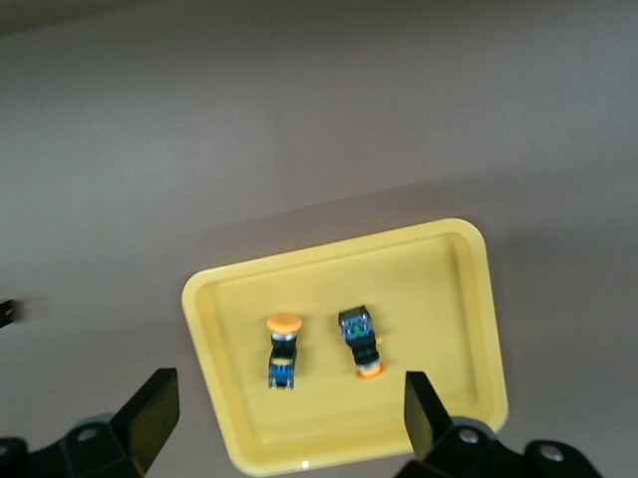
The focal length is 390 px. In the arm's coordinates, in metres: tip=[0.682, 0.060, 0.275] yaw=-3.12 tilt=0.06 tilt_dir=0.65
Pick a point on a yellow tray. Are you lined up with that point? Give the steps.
Yellow tray: at (420, 276)
Going straight down, the gripper lands at: (321, 260)
Gap right in the image ≈ 0.111 m
Gap up in the image ≈ -0.025 m
Image right, in the arm's axes = (cos(yaw), sin(yaw)) = (cos(-3.12), sin(-3.12)) = (-1.000, -0.022)
Image up, in the arm's axes = (-sin(yaw), cos(yaw)) = (0.022, -1.000)
Move = gap right * image right + gap up * image up = 0.111 * (-1.000, -0.022) + (-0.025) * (0.022, -1.000) = (-0.112, 0.023) m
New position = tip + move = (0.682, 0.060) + (-0.112, 0.023) = (0.570, 0.083) m
Length of the move = sqrt((-0.112)^2 + 0.023^2) = 0.114 m
Lined up (within 0.02 m)? 0.114 >= 0.02, so no
